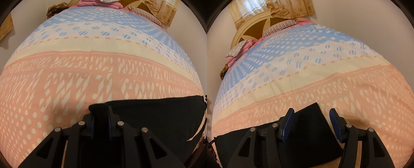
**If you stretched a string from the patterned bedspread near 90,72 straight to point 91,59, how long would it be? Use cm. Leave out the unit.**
3.2

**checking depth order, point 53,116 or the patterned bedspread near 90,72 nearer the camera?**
point 53,116

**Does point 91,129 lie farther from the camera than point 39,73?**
nope

